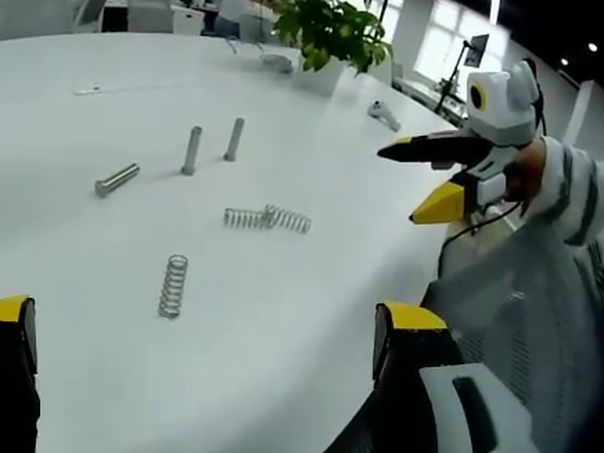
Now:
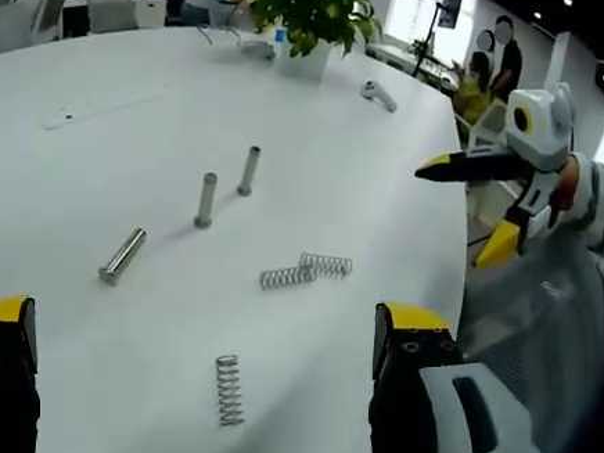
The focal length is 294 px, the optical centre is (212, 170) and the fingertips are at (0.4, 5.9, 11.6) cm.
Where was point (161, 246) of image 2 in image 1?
[150, 181]
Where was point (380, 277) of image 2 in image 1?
[337, 241]
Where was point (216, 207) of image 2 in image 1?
[201, 162]
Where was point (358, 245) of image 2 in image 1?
[323, 215]
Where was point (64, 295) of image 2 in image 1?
[62, 200]
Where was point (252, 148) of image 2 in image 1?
[238, 119]
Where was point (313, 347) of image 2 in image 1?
[259, 275]
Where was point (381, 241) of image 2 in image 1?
[347, 216]
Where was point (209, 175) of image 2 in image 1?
[196, 128]
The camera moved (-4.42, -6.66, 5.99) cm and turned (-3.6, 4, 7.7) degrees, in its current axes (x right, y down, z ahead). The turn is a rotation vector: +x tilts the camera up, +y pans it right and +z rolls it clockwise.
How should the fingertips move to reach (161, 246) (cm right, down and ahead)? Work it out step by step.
Match in image 1: (150, 181)
Lens distortion: small
With the camera's turn undone = (150, 181) rotated by (3.6, -4, -7.7) degrees = (129, 172)
Shift in y = 172 − 246 = -74 px
Pixels from centre = 172 − 170 = 2 px
Depth = (focal length × move down − pixels from centre × move ahead) ÷ shift = (294 × (-6.66) − 2 × 5.99) ÷ (-74) = (-1958.04 − 11.98) ÷ (-74) = -1970.02 ÷ (-74) = 26.6 cm
Right of the camera ≈ -4.8 cm
Down from the camera ≈ 7.2 cm
From the fingertips = (right, down, depth) − fingertips = (-4.8, 7.2, 26.6) − (0.4, 5.9, 11.6) = (-5.2, 1.3, 15.0) cm
Is that point where the fingertips would close? no
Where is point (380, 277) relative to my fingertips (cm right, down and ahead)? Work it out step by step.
Match in image 1: (337, 241)
Lens distortion: too large to triangulate
Depth by eye ≈ 25.3 cm
Right of the camera ≈ 17.3 cm
Down from the camera ≈ 11.1 cm
From the fingertips = (right, down, depth) − fingertips = (17.3, 11.1, 25.3) − (0.4, 5.9, 11.6) = (16.9, 5.2, 13.7) cm
Is that point where the fingertips would close? no
